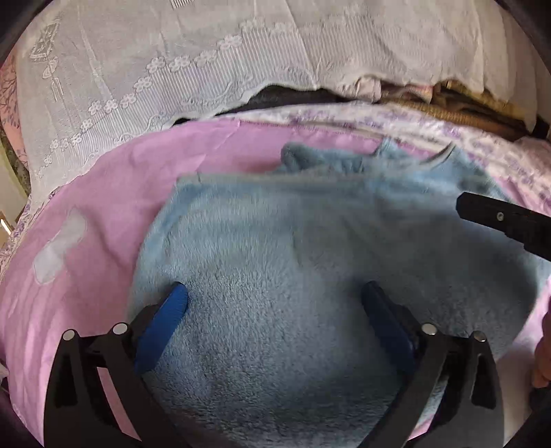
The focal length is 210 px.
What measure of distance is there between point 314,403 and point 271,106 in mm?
507

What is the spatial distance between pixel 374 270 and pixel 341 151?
157 mm

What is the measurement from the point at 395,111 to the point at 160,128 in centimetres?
53.1

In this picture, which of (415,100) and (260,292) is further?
(415,100)

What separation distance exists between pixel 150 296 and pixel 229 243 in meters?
0.058

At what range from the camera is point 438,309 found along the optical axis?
3.20 inches

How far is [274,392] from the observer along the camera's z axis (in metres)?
0.070

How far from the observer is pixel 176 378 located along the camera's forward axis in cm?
7.3

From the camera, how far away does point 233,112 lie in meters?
0.434

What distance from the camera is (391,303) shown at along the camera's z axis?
82mm

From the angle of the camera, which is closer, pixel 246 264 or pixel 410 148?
pixel 246 264

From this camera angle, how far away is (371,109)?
31.7 centimetres

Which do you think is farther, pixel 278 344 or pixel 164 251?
pixel 164 251

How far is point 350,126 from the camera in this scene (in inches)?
10.99

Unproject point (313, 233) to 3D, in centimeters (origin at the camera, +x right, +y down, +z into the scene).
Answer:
(2.5, 0.4, 13.1)

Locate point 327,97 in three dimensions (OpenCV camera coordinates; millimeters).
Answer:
(120, -289, 404)

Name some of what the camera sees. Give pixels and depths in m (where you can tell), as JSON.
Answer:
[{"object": "pink bedsheet", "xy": [103, 193], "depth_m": 0.251}, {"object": "white lace cover", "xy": [241, 52]}]

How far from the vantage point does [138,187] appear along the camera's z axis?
240mm
